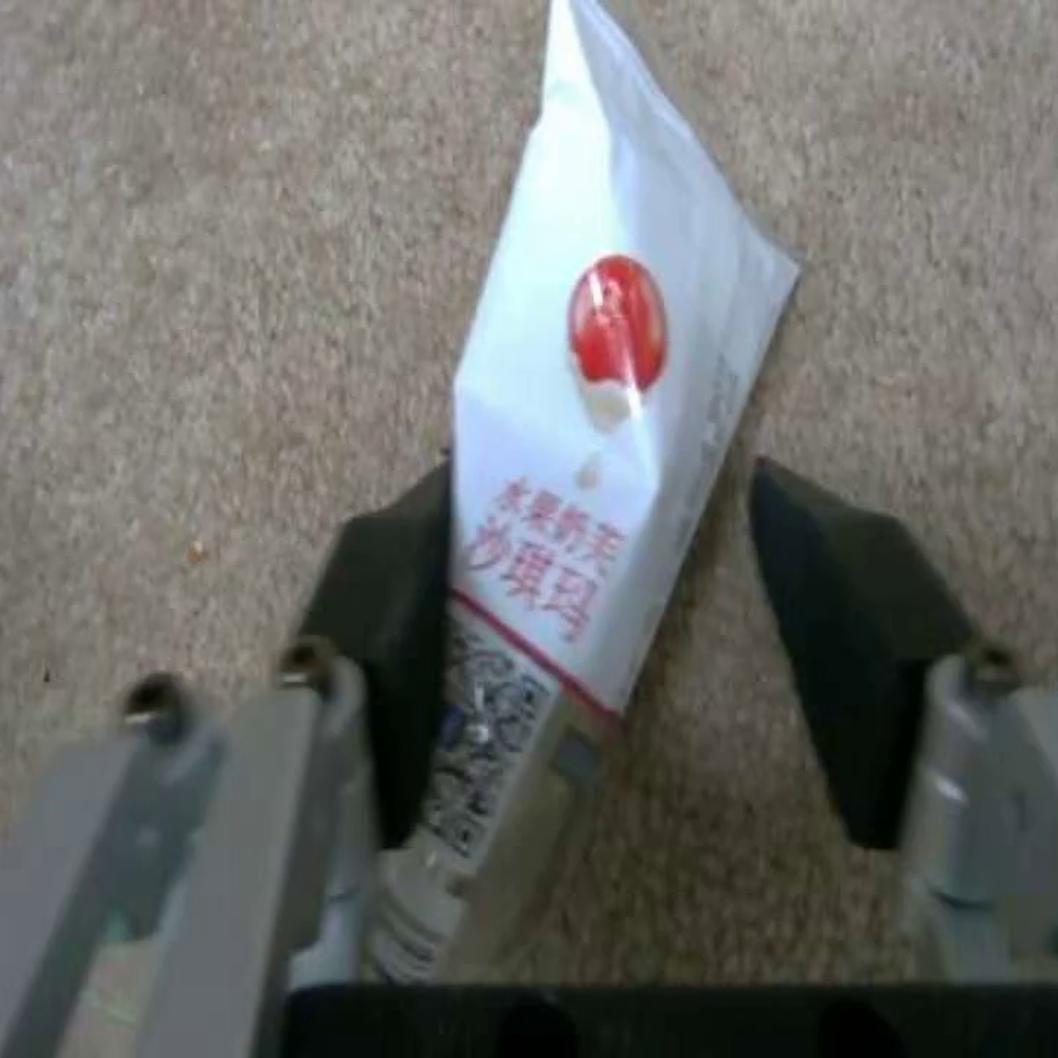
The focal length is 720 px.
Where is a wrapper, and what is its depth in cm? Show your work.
Position in the image: (603, 443)
Opposite edges: (451, 478), (691, 540)
Span in the image = √((691 - 451)² + (540 - 478)²) = 248 px
Real span ≈ 3.8 cm
Distance = focal length × real span / span in the image = 720 × 3.8 / 248 = 11.0 cm
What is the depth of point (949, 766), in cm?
8.0
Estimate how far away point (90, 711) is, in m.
0.14
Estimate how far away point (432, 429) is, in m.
0.14
